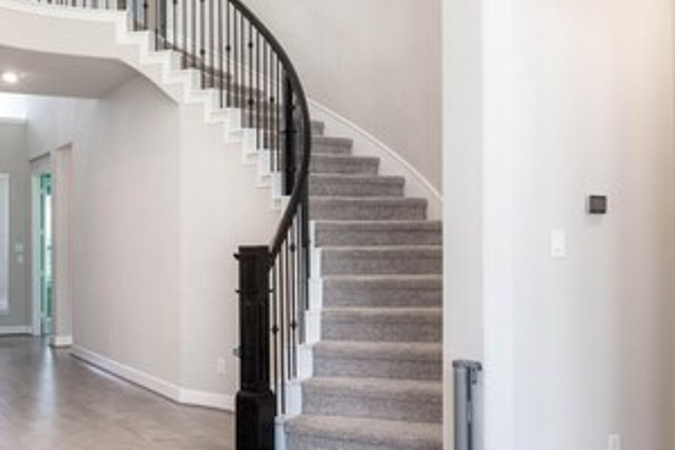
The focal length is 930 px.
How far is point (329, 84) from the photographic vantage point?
7.28 metres

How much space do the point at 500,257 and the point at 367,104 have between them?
3360mm

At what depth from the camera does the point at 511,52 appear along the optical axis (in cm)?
385

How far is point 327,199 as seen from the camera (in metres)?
6.12

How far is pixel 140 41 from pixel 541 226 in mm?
4033

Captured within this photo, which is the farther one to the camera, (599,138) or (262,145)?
(262,145)

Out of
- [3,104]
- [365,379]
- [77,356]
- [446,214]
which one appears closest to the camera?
[446,214]

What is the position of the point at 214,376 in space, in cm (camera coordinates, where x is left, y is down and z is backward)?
(90, 111, -681)

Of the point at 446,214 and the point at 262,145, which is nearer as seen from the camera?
the point at 446,214

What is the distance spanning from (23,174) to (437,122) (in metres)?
7.11

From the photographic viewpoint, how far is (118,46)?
6886 mm

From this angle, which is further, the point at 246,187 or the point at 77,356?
the point at 77,356

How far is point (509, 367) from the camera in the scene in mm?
3834

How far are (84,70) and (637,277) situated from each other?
4773mm

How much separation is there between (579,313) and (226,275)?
10.6 feet

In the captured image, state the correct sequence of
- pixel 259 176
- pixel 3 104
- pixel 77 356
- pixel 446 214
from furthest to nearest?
pixel 3 104
pixel 77 356
pixel 259 176
pixel 446 214

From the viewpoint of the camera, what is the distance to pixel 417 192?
6591mm

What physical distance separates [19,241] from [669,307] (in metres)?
9.03

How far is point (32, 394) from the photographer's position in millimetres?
7296

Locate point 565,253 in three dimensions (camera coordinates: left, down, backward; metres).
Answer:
(-0.97, 0.12, -4.07)

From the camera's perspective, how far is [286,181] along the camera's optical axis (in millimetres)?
6313

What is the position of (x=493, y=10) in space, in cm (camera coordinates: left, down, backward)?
(-62, -86, -374)

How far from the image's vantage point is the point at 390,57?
6.73 meters
